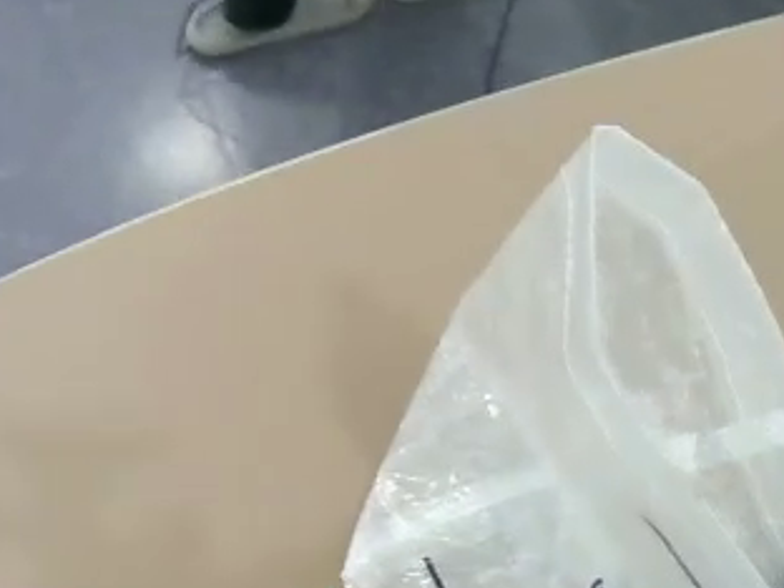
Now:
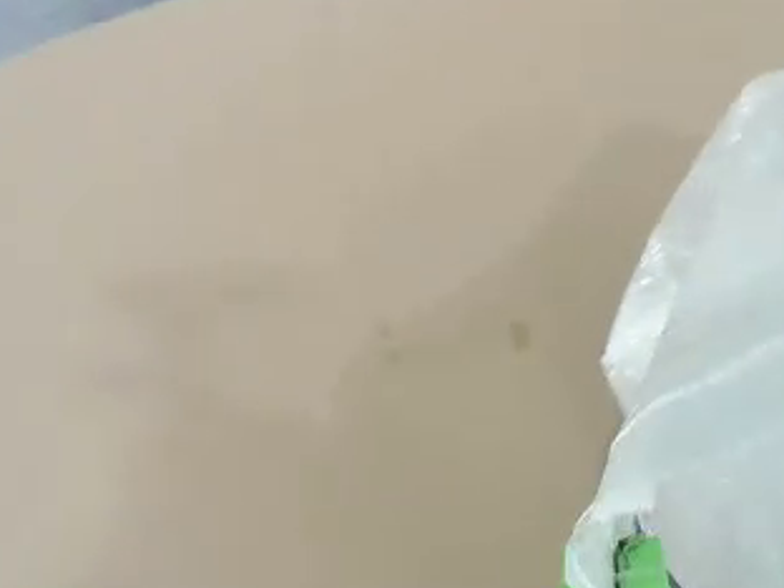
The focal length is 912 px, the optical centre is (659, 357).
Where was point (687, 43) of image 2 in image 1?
[189, 384]
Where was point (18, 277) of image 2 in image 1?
out of view
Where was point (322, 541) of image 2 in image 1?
out of view
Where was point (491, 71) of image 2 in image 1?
[12, 451]
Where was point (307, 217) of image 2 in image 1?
out of view
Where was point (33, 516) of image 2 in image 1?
out of view
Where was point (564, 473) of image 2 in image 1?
out of view
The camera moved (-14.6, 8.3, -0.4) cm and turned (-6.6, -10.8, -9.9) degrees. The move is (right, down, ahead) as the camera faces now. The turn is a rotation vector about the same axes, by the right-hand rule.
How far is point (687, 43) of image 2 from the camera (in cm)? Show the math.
Match in image 1: (189, 384)
Lens distortion: too large to triangulate
Depth ~ 40.5 cm
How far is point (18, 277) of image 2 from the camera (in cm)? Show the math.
Match in image 1: out of view, so can't triangulate
Depth ~ 33.3 cm
